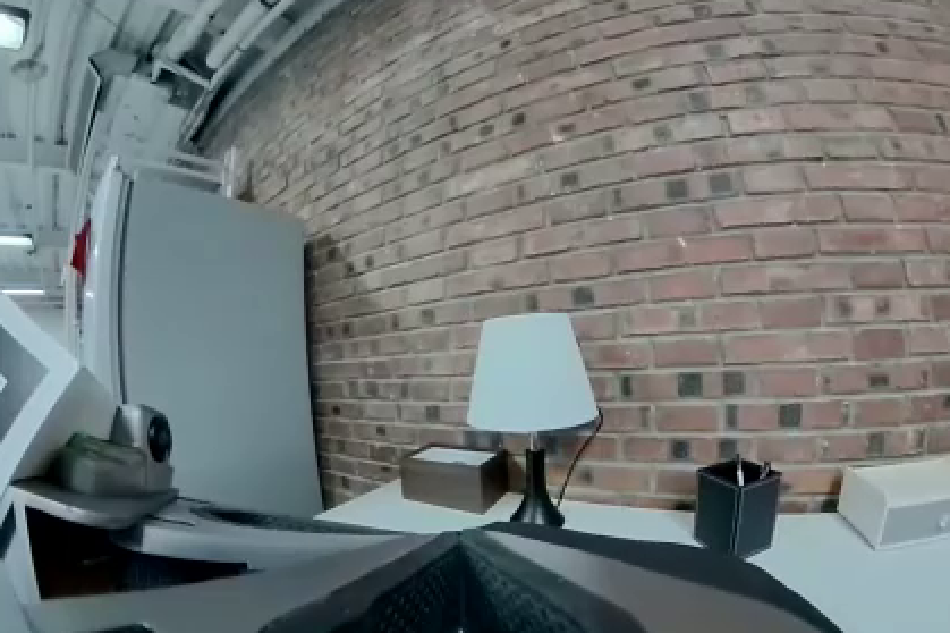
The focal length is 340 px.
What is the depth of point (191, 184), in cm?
118.1
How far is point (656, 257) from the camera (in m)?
0.56
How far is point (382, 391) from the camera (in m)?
0.93
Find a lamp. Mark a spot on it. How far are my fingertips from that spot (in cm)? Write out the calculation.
Where the fingertips would meet: at (438, 523), depth ~ 10.7 cm
Lamp: at (531, 382), depth ~ 49.4 cm
Forward = object depth - fingertip depth = 49.4 - 10.7 = 38.7 cm
Right of the fingertips ~ 11.2 cm
Down from the fingertips ~ -2.4 cm
Distance = sqrt(forward**2 + right**2 + down**2) = sqrt(38.7**2 + 11.2**2 + (-2.4)**2) = 40.4 cm
